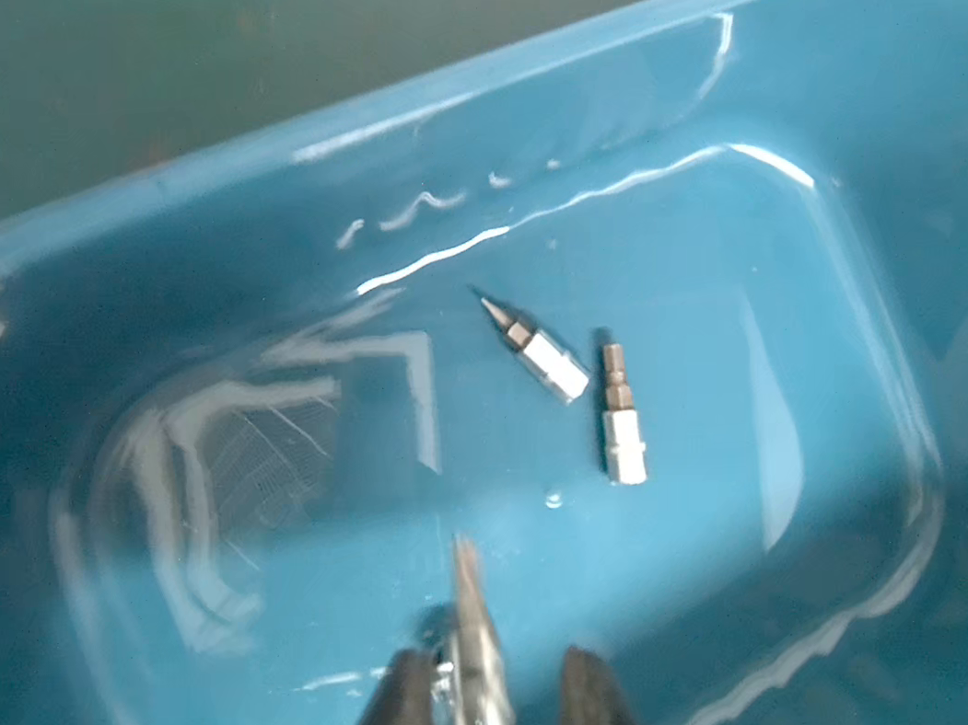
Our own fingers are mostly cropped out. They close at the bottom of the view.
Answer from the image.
Operator: How much more forward travel do the fingers need to be level with the blue storage box at pixel (108,481)?
Robot: About 48mm.
Operator: gripper axis vs the blue storage box at pixel (108,481): inside 50mm?
Robot: Nope.
